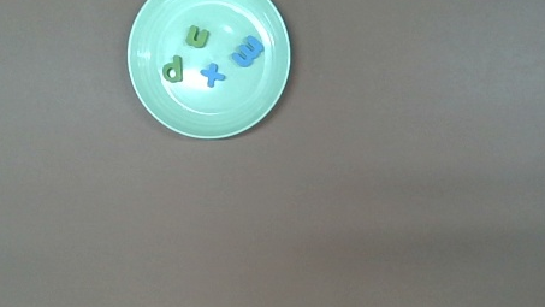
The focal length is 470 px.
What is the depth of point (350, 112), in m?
0.593
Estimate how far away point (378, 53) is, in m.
0.582
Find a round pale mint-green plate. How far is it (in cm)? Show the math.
Location: (227, 7)
Endpoints: (128, 55), (290, 55)
Apparent size = 290 − 128 = 162 px
True size ≈ 19.9 cm
Depth = focal length × true size ÷ apparent size = 470 × 19.9 ÷ 162 = 57.7 cm
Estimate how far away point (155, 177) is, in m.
0.612
